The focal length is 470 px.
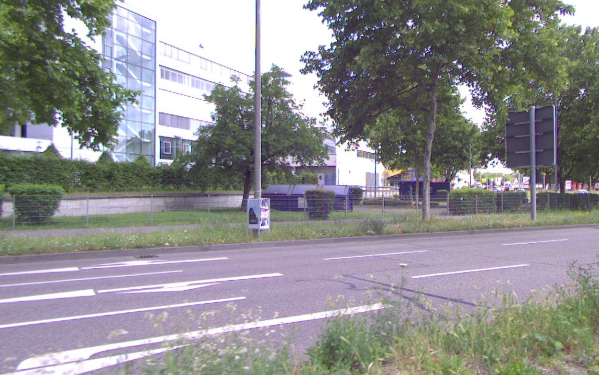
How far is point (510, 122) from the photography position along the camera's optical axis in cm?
3862

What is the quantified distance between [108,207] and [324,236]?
17461 millimetres

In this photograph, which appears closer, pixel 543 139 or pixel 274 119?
pixel 543 139

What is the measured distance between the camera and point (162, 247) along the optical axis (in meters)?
11.9

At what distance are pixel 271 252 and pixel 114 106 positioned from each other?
6.49 metres

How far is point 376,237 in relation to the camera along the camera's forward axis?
14.6 meters

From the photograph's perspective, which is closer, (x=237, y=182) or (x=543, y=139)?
(x=543, y=139)

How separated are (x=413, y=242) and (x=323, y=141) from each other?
17473 millimetres

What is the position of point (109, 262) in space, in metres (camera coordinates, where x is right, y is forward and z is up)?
(-3.88, 9.92, -1.48)

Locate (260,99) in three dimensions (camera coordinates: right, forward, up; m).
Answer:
(-2.57, 31.46, 5.61)

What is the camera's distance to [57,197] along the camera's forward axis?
1941cm

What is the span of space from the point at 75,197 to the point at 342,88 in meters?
12.1

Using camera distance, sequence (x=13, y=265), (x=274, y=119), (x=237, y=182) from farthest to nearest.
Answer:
(x=237, y=182)
(x=274, y=119)
(x=13, y=265)

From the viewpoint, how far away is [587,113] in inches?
1353

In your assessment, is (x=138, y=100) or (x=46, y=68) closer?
(x=46, y=68)

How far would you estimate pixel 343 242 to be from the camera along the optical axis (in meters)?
13.2

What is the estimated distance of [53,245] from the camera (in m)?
11.1

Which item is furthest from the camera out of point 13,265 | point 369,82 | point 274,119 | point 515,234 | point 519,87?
point 274,119

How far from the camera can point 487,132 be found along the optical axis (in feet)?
132

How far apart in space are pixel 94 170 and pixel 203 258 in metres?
19.9

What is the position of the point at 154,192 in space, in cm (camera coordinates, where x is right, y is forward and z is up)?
(-918, 3041, -27)

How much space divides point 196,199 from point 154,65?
19.9 m

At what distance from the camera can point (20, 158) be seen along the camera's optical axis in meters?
23.7
